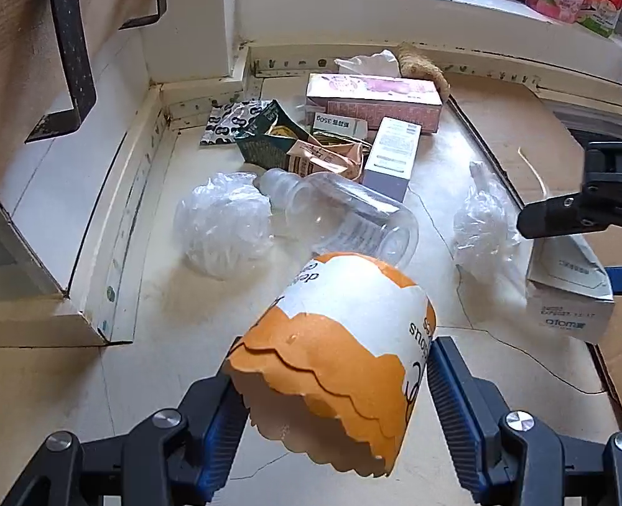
Input: please estimate depth for the spot at (x=501, y=428)
(Unit: millimeters) Leave out the unit.
Output: 71
Input: Give the depth of the spot at (x=116, y=203) relative to the camera. (Unit: millimeters) Leave out the unit.
Output: 248
Input: Compute the norm of the vector from the spot at (x=220, y=84) to the spot at (x=194, y=106). (Unit: millimeters) Leave out the unit.
Output: 36
Input: What's the distance from my viewpoint to the spot at (x=428, y=358) (millimeters)? Leave out the unit.
Output: 106
Input: Work out whether the spot at (x=103, y=159) or the spot at (x=194, y=106) is the more distant one.
Output: spot at (x=194, y=106)
